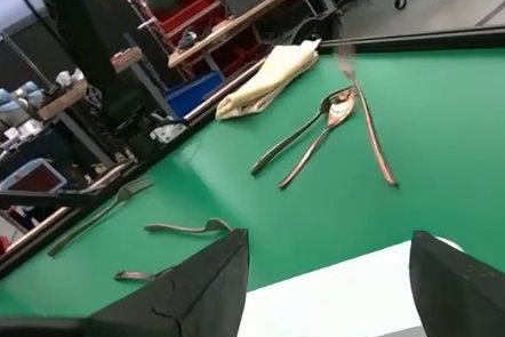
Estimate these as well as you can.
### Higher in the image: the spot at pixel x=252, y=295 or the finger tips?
The finger tips are higher in the image.

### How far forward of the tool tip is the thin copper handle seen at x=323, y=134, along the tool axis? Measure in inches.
13.3 in or so.

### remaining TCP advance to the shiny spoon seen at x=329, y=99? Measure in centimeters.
39.2 cm more.

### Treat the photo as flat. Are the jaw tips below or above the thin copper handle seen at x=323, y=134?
In the photo, the jaw tips are below the thin copper handle seen at x=323, y=134.

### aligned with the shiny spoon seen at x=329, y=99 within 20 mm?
no

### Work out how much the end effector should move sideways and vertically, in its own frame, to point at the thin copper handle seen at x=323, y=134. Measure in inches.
It's 1.0 in to the right and 2.0 in down.

